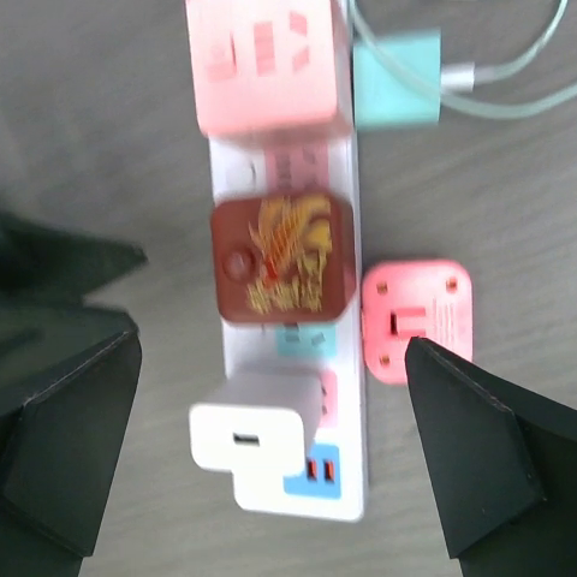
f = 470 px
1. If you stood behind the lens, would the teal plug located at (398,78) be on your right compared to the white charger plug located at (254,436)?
yes
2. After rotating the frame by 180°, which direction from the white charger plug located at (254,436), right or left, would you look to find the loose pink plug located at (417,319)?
left
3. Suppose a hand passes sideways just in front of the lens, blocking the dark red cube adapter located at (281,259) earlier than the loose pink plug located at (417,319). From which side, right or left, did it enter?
left
